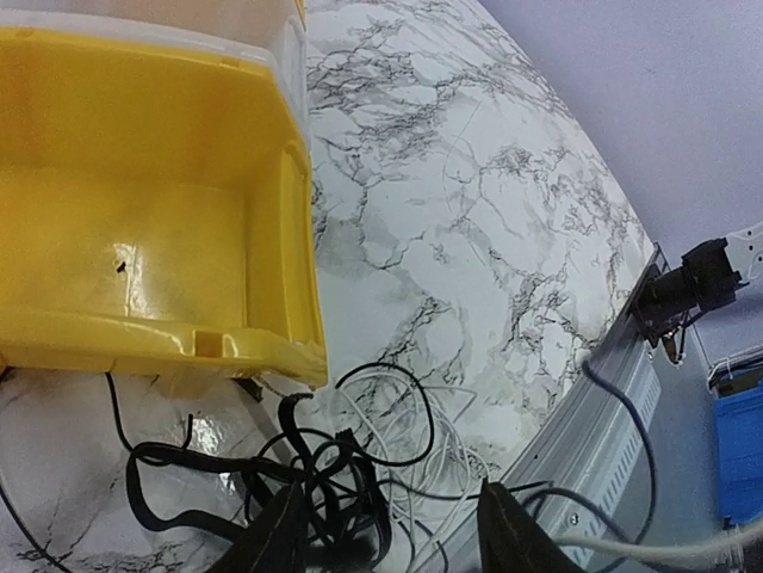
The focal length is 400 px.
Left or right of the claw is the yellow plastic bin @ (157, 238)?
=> Left
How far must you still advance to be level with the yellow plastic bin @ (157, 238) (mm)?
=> 101 millimetres
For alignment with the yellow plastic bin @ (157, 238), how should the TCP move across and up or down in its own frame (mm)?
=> Left: 110 millimetres, then up: 41 millimetres
